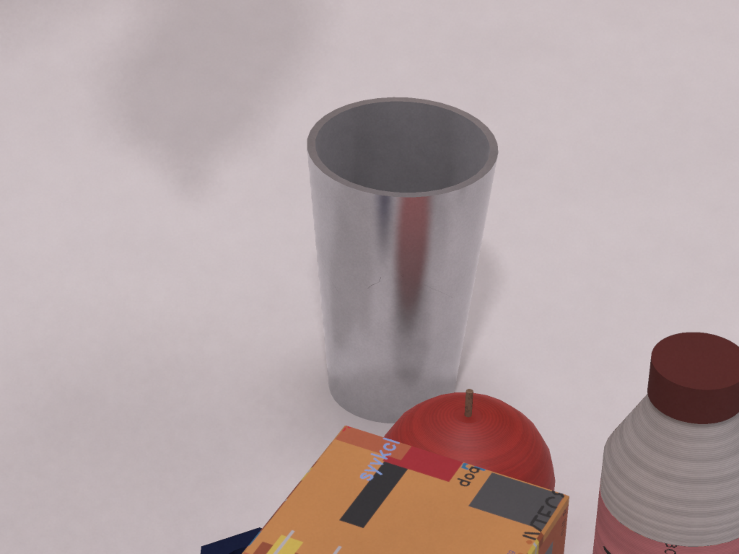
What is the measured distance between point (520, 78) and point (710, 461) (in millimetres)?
425

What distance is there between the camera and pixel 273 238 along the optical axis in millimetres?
1078

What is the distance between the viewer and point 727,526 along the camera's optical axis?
0.804 meters

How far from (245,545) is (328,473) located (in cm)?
20.3

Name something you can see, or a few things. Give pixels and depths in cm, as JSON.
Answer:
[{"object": "cup", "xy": [397, 246], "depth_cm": 92.2}]

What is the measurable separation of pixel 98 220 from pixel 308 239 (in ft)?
0.289

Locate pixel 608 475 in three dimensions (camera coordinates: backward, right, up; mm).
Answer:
(-814, 74, -62)

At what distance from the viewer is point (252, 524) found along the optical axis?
3.037 ft

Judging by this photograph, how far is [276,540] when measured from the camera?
0.665 meters

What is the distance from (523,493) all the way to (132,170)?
468 millimetres

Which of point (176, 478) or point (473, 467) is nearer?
point (473, 467)

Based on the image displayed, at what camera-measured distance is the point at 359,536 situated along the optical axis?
2.189 ft

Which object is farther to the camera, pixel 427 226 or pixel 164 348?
pixel 164 348

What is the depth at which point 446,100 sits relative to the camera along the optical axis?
117.5cm

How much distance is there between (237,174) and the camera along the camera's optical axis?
3.668 feet

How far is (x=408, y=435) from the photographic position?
2.907 feet

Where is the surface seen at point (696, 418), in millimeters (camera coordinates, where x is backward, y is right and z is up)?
(-792, 99, -43)

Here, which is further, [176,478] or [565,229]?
[565,229]
